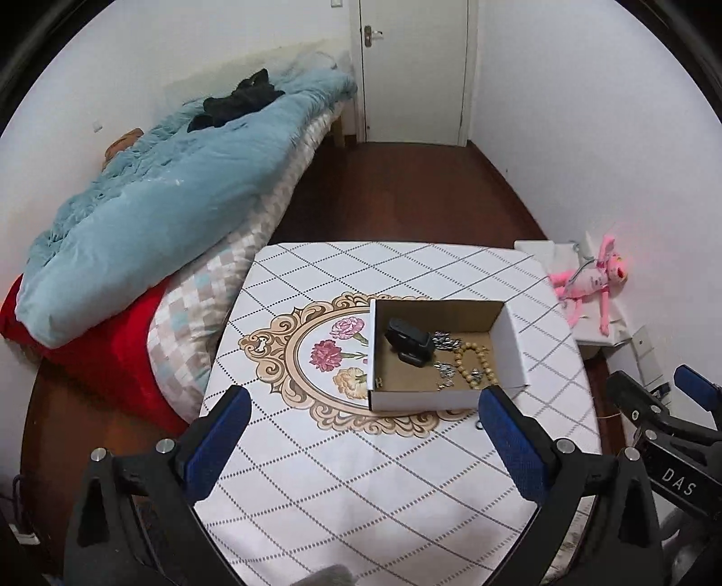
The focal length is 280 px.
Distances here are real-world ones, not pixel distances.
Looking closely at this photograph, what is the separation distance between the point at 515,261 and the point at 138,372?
0.725 metres

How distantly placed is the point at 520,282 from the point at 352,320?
0.309m

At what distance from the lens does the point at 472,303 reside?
33.5cm

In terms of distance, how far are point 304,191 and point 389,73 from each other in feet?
3.932

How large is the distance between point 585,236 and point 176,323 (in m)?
1.234

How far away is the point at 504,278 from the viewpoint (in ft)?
1.474

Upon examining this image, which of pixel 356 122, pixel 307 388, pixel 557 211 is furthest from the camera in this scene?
pixel 356 122

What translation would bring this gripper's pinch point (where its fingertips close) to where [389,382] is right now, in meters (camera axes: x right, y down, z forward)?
(0.033, 0.063, 0.213)

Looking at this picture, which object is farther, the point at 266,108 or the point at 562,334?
the point at 266,108

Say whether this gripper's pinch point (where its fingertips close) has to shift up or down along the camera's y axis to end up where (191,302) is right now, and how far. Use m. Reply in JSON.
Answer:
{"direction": "up", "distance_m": 0.041}

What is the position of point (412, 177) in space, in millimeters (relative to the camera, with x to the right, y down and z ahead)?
(304, -807, 1587)

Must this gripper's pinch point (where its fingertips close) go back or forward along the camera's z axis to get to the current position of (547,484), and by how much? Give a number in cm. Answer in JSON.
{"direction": "back", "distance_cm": 7.6}

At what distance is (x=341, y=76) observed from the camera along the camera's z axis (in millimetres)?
1268

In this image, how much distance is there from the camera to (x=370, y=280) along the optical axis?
452mm

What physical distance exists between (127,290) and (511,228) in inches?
60.96

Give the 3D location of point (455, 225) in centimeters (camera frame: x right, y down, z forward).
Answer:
(45.5, -40.3, 128.0)

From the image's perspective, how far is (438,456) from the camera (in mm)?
282

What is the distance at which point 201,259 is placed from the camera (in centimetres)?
46.2

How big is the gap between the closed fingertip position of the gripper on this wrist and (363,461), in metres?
0.210

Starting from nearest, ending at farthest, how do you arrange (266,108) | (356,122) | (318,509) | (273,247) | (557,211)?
(318,509) < (273,247) < (266,108) < (557,211) < (356,122)

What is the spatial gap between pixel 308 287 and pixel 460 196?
4.394ft

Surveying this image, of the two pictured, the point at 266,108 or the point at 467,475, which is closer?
the point at 467,475

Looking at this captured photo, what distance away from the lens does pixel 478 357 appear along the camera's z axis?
35.7cm

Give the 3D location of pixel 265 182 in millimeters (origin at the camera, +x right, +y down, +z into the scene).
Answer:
(-229, -288, 569)

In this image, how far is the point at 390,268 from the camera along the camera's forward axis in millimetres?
469

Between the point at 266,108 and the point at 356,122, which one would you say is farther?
the point at 356,122

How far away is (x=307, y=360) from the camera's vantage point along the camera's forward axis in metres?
0.367
